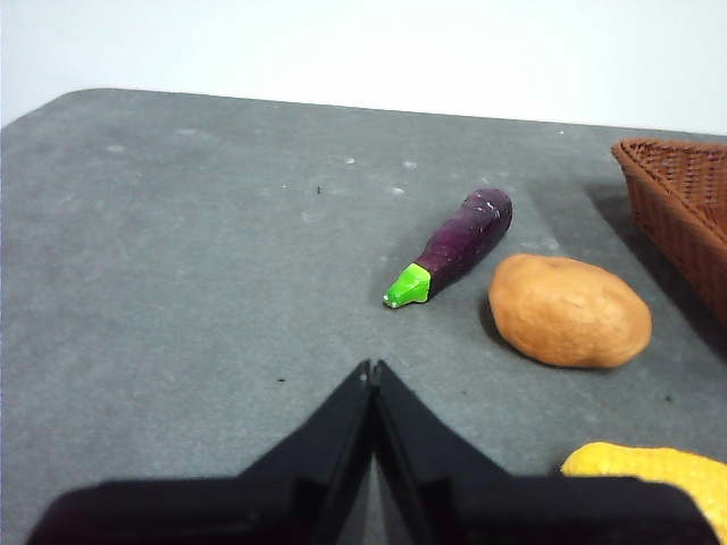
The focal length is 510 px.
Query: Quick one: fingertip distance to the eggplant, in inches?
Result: 10 in
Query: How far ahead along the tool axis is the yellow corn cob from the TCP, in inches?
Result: 2 in
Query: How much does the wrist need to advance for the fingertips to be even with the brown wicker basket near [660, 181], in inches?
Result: 11 in
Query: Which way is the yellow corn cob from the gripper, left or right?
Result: right
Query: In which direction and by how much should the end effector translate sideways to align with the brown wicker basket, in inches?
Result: right by 9 in
